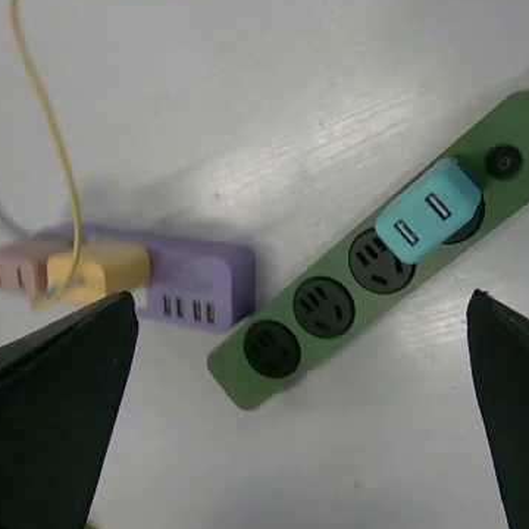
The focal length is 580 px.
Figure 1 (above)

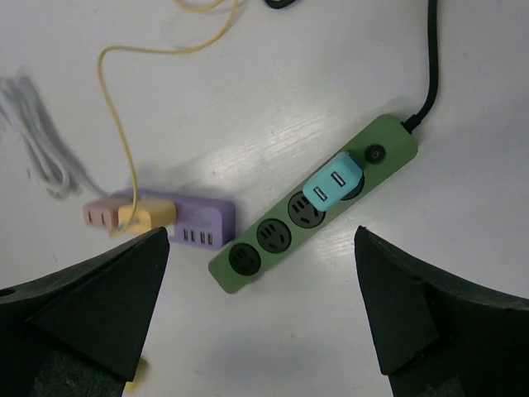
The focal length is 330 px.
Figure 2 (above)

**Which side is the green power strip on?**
right

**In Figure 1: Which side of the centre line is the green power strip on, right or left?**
right

